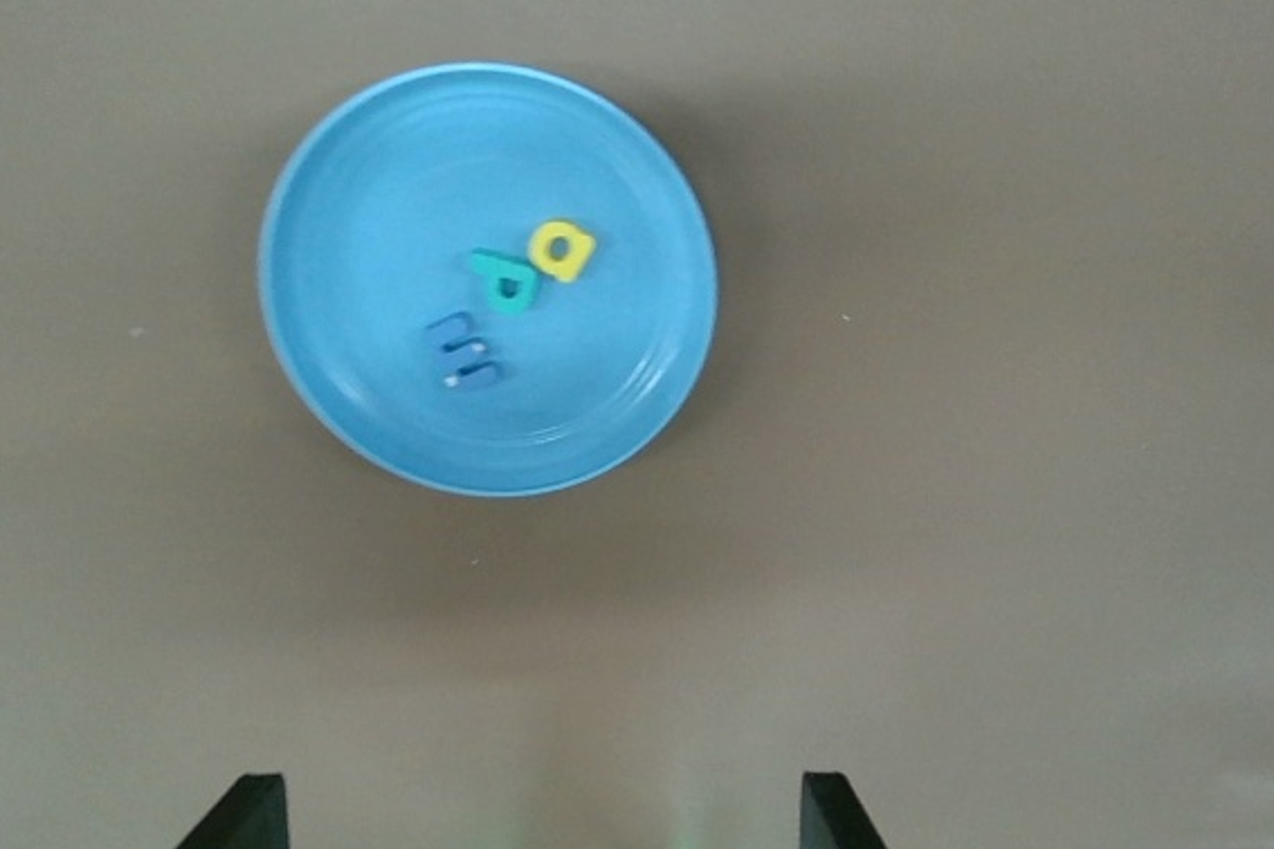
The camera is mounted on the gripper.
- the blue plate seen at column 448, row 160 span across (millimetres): 194
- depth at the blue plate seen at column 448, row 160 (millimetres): 368
